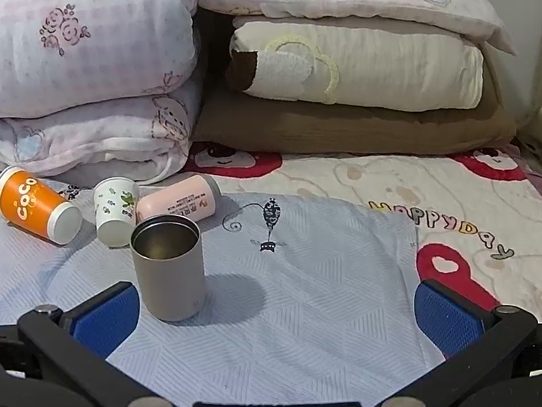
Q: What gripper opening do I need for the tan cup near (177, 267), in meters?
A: 0.072 m
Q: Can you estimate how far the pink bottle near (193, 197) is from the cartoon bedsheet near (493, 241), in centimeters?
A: 48.5 cm
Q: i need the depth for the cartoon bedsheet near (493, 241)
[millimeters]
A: 646 mm
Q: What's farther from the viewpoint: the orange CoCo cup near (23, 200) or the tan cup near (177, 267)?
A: the orange CoCo cup
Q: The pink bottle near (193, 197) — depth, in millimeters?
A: 583 mm
